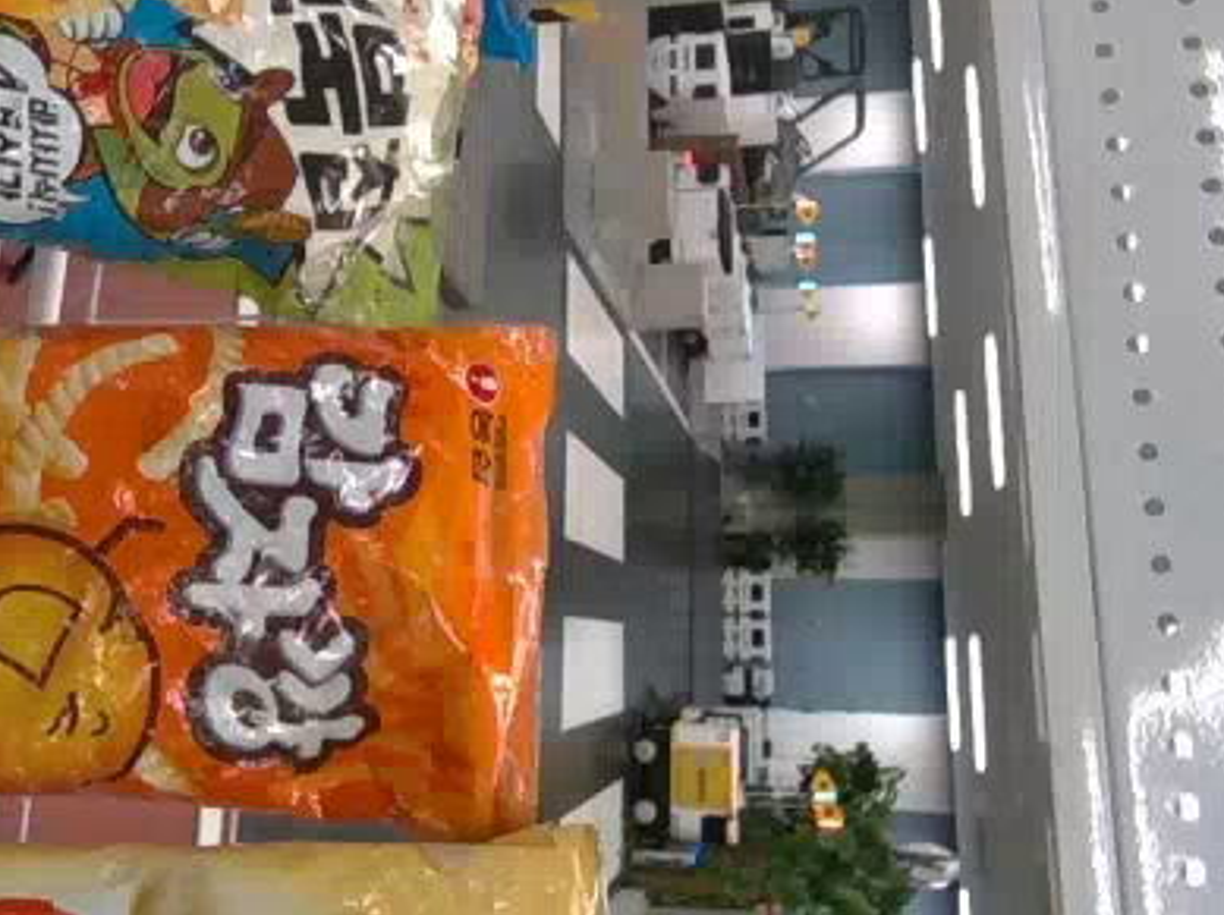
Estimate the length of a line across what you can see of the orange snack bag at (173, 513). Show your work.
Physical size ≈ 13.4 cm
Opposite edges: (143, 790), (194, 328)
Size in the image = sqrt((194 - 143)^2 + (790 - 328)^2) = 465 px
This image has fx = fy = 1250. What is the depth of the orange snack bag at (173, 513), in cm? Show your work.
Depth = focal length * physical size / size in the image = 1250 * 13.4 / 465 = 36.0 cm
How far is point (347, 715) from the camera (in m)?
0.365
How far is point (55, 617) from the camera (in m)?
0.344
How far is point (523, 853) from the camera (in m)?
0.348
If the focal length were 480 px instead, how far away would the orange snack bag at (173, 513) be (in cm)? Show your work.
Depth = focal length * physical size / size in the image = 480 * 13.4 / 465 = 13.8 cm
